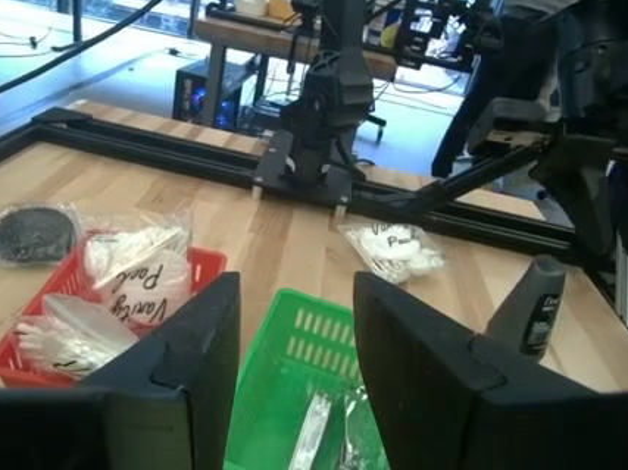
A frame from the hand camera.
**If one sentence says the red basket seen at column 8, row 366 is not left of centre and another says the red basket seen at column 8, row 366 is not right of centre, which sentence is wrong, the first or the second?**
the first

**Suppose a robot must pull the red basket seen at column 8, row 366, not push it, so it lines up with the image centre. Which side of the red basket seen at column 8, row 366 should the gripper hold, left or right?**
right

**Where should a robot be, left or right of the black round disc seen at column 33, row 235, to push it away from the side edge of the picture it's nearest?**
left

